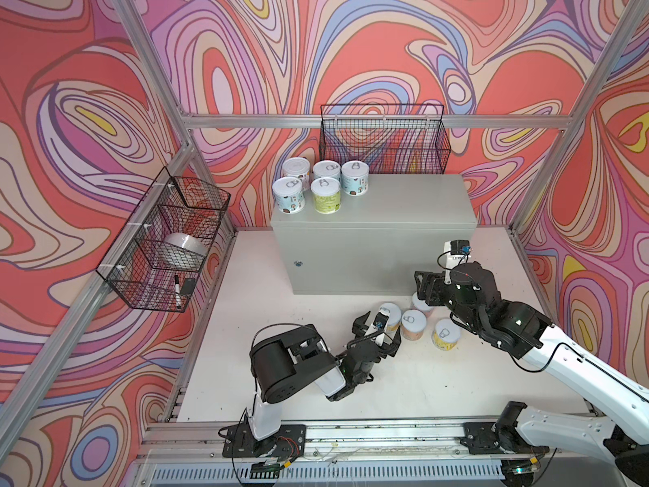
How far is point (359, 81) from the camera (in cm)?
86.4
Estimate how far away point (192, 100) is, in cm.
87.8
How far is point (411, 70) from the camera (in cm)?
84.4
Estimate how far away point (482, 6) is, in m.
0.747
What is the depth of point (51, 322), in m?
0.542
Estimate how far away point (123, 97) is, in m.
0.710
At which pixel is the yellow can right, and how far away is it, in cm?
(445, 335), 87.9 cm
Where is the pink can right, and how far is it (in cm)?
(417, 303), 95.0 cm
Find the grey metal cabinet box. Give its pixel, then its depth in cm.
(409, 214), 78.5 cm
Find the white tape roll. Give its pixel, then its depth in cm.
(180, 249), 70.7 cm
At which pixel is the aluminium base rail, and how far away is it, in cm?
(222, 452), 72.6 cm
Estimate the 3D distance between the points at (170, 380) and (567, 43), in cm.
145.5
